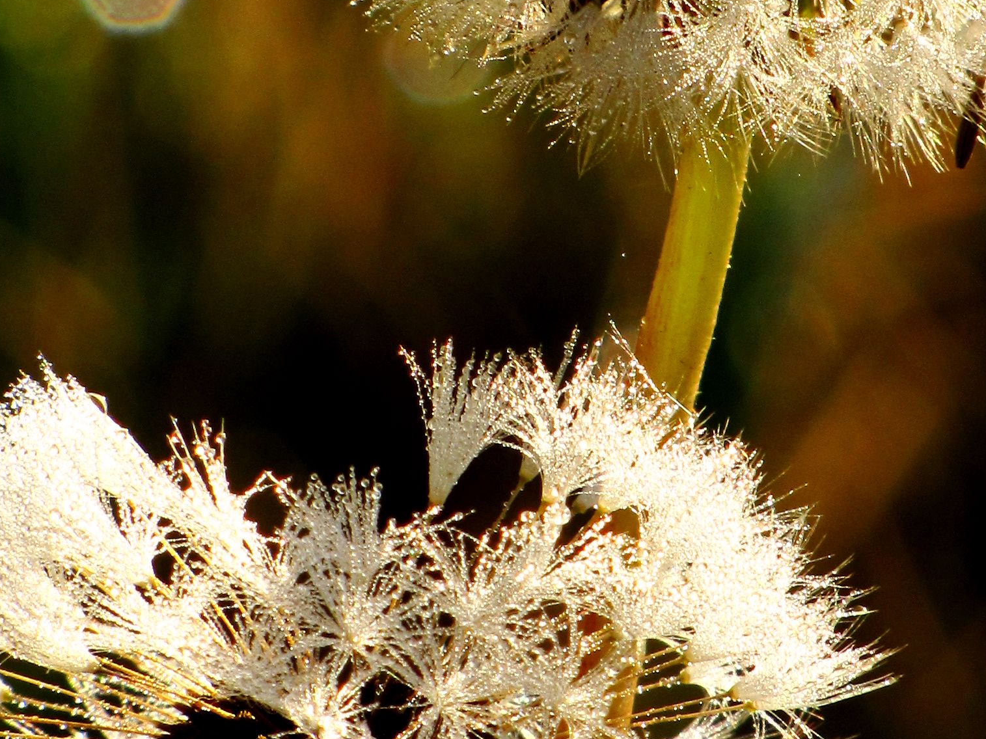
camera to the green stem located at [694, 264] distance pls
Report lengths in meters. around 0.151 m
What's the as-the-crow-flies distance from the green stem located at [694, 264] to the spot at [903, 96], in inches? around 0.4 in
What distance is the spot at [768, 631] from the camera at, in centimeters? around 14.7 cm
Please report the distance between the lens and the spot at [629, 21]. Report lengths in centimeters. around 14.9 cm
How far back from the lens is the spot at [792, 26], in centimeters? around 15.0 cm
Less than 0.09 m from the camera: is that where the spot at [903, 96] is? no
